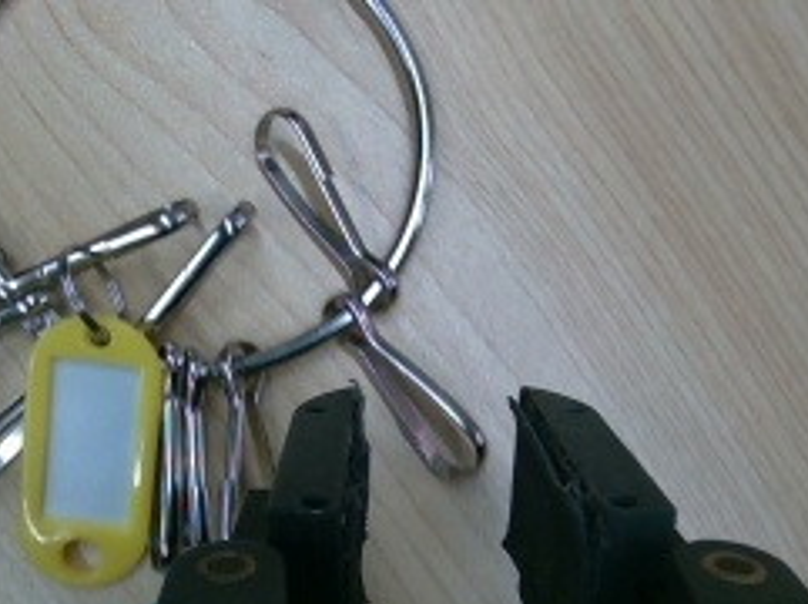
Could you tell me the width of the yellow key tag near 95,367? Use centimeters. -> 2.1 cm
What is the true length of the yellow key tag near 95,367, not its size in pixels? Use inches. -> 1.8 in
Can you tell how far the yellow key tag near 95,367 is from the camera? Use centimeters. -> 11.8 cm
